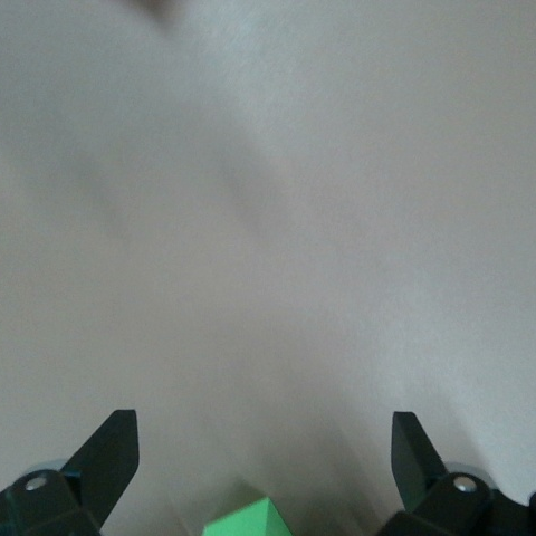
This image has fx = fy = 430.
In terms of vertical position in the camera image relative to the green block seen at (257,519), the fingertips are further up.
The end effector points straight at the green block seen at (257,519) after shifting 1.6 cm to the left and 14.0 cm down.
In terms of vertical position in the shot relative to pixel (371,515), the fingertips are further up.
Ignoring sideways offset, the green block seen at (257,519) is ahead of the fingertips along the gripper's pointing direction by 15.2 cm.
